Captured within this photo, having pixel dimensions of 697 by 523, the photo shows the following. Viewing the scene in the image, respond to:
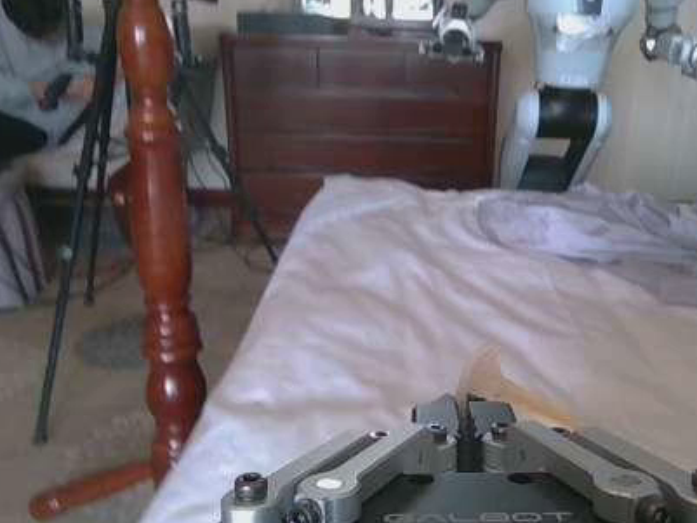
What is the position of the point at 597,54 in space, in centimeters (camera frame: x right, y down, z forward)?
(64.2, -53.7, 171.0)

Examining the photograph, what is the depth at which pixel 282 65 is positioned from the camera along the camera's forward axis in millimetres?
2866

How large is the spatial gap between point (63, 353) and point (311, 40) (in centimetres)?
153.4

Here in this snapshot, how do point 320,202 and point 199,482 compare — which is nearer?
point 199,482

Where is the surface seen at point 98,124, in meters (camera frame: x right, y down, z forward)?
(-0.606, -0.336, 1.736)

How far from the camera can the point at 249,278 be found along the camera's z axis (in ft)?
8.842

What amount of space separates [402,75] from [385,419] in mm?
2401

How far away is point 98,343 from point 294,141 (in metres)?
1.229

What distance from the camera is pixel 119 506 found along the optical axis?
1.496 metres

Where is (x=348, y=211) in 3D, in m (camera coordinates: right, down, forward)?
(0.002, -0.098, 1.338)

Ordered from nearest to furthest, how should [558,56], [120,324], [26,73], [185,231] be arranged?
[185,231], [558,56], [120,324], [26,73]

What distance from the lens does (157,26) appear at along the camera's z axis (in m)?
1.056

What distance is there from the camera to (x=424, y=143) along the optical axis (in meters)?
2.964

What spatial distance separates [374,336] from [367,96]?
7.234 ft

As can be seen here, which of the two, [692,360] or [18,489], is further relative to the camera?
[18,489]

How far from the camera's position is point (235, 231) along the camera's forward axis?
3132mm

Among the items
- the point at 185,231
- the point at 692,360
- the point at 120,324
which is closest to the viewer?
the point at 692,360

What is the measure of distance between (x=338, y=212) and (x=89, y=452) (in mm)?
872

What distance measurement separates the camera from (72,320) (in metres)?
2.351

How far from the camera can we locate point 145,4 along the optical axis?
104.7 centimetres

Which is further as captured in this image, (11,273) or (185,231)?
(11,273)

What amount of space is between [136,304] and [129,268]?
363mm

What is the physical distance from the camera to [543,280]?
40.56 inches
